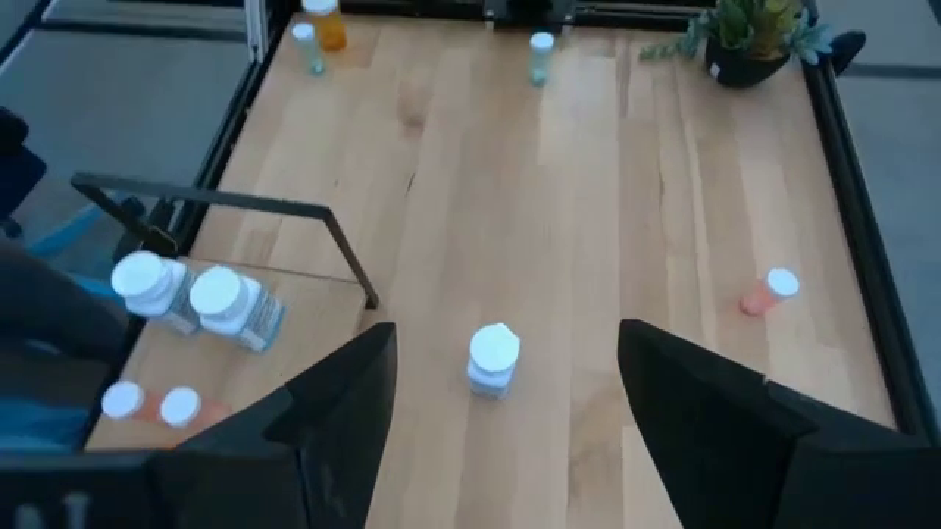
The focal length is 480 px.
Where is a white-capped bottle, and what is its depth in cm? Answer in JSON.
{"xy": [152, 279], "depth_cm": 37.4}
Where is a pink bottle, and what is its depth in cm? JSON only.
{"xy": [775, 288], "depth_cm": 42.2}
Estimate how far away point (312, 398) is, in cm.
6.9
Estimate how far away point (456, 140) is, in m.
0.588
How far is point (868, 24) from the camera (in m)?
1.890
